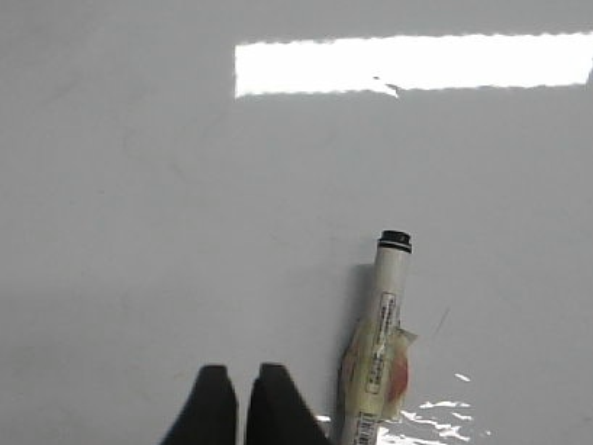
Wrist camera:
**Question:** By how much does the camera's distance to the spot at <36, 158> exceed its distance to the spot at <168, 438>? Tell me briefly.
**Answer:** The spot at <36, 158> sits 0.25 m further back.

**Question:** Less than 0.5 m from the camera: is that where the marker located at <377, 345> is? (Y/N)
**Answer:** Y

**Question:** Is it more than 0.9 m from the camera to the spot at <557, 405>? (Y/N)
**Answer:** N

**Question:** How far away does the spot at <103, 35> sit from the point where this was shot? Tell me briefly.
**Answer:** Looks like 0.35 m.

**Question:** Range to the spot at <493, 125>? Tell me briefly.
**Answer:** The depth is 0.37 m.

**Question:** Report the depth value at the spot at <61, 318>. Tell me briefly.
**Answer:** It's roughly 0.32 m from the lens.

